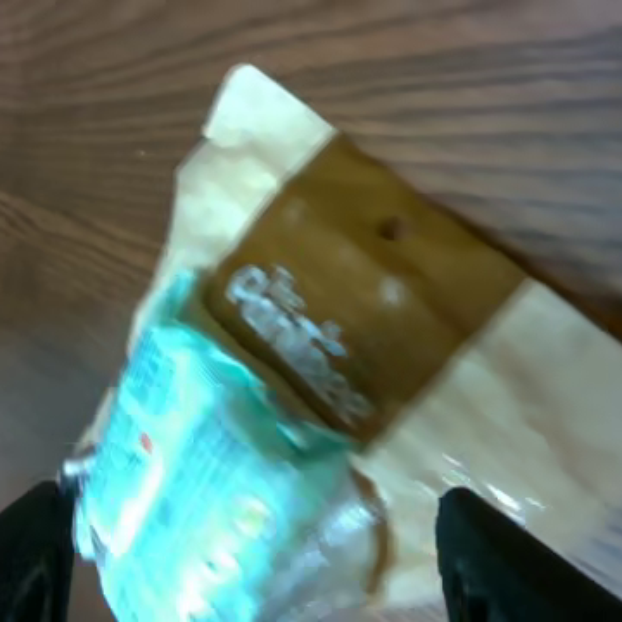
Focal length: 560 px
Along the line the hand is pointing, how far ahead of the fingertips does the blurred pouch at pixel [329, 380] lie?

That'd be 5.3 cm.

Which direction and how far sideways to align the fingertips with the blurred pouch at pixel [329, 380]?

Should be 1.5 cm right.

